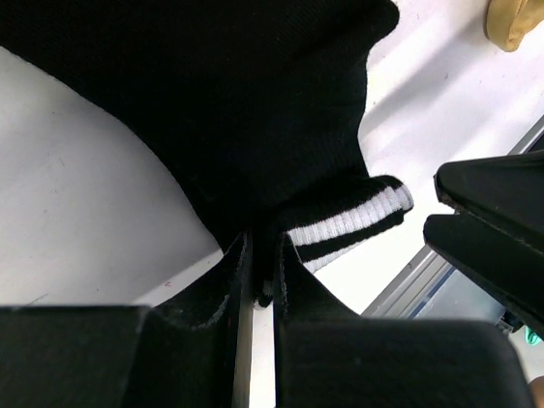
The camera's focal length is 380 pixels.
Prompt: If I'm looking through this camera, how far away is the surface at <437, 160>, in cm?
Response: around 24.0 cm

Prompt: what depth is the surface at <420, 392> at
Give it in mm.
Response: around 30 mm

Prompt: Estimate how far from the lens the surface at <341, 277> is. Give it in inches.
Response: around 9.0 in

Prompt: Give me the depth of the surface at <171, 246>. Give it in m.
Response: around 0.137 m

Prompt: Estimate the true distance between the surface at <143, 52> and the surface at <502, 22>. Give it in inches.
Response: around 7.5 in

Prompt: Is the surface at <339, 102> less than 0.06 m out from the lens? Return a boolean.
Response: false

